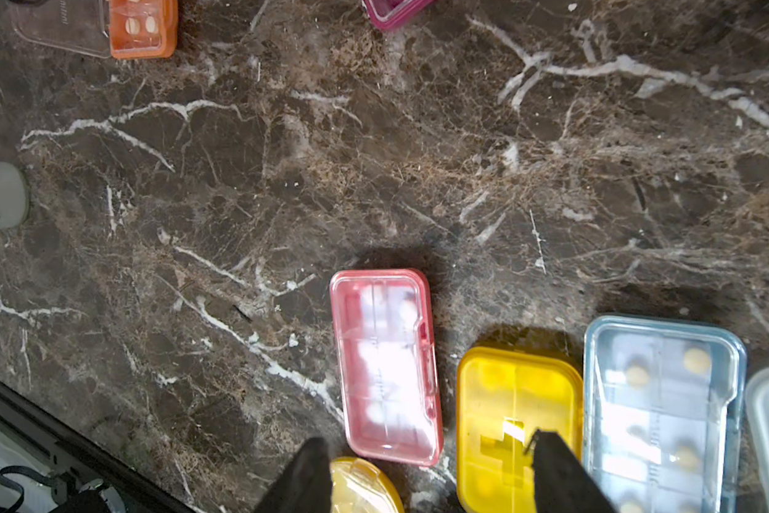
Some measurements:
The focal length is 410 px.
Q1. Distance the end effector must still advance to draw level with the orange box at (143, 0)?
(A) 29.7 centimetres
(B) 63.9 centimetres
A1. A

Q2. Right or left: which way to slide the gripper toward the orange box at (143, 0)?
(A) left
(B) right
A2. A

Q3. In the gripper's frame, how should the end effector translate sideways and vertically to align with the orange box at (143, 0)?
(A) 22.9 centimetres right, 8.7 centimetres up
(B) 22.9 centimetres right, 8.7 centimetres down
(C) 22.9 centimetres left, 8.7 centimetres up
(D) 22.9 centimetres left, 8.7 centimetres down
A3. C

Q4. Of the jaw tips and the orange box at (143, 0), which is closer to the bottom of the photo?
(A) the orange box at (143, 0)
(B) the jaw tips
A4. B

